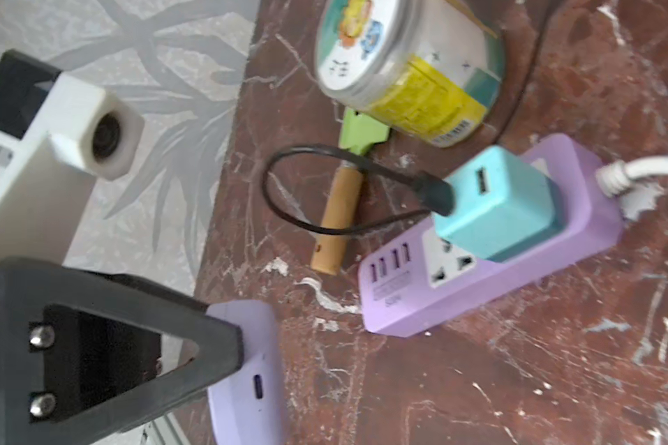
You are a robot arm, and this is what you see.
Looking through the camera, the teal charger at x=507, y=200 is about 185 millimetres away.
To grasp the teal charger at x=507, y=200, the gripper must open about 49 millimetres.
From the lens, the purple power strip at x=423, y=282 is about 275 millimetres away.
